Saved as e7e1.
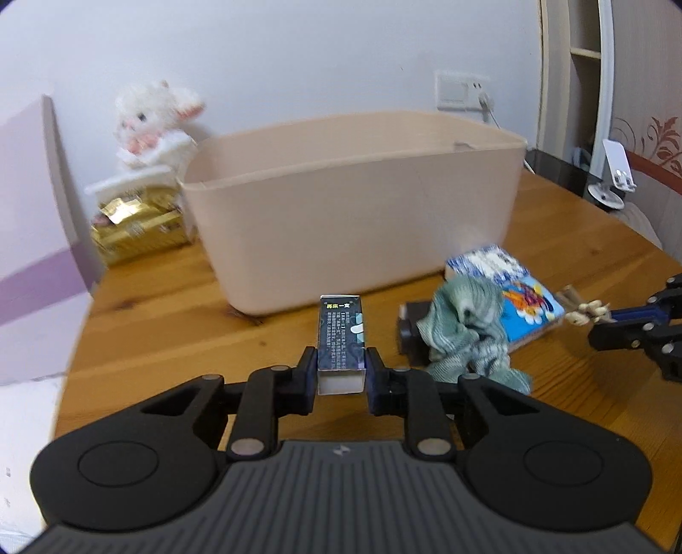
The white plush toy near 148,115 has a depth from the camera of 365 millimetres.
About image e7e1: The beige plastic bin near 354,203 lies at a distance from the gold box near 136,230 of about 297 millimetres.
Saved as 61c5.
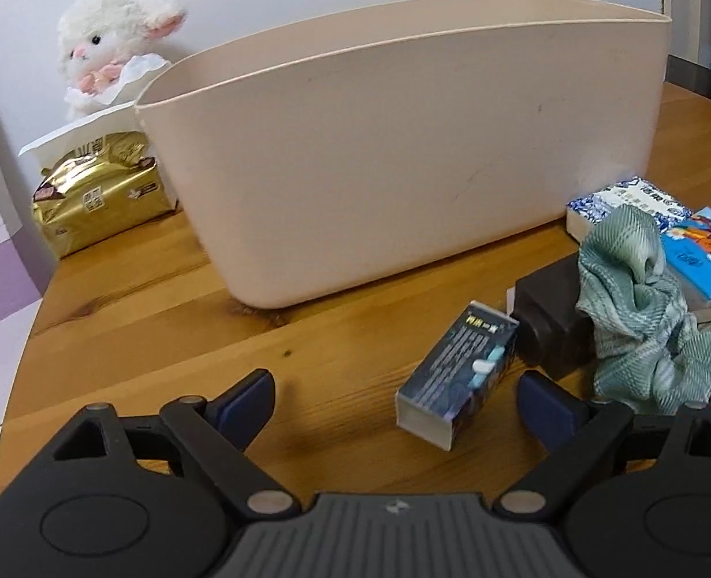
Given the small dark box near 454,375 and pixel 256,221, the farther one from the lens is pixel 256,221.
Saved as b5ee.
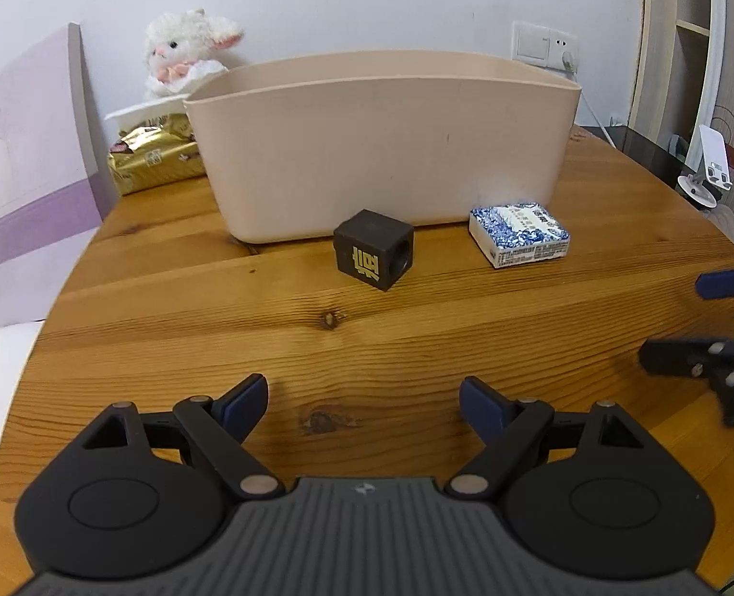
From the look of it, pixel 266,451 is 152 millimetres from the camera.
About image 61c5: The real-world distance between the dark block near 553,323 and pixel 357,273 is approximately 98 millimetres.
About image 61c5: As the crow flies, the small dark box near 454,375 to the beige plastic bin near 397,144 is 91 millimetres.
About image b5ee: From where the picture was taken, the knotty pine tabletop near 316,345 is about 197 millimetres away.
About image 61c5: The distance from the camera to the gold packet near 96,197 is 316 millimetres.
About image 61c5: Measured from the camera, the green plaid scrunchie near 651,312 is 113 millimetres away.
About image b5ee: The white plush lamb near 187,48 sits 360 millimetres from the camera.
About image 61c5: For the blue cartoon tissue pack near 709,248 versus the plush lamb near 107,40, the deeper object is the plush lamb.
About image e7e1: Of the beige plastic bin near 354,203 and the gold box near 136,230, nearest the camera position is the beige plastic bin.
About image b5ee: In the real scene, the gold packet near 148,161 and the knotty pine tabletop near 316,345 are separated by 334 millimetres, point to point.
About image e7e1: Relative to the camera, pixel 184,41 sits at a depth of 391 millimetres.
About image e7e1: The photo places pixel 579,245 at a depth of 308 millimetres.
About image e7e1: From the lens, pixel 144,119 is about 364 millimetres away.
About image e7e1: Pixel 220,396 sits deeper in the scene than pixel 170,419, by 23 millimetres.
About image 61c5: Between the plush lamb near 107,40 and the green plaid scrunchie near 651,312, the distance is 495 millimetres.
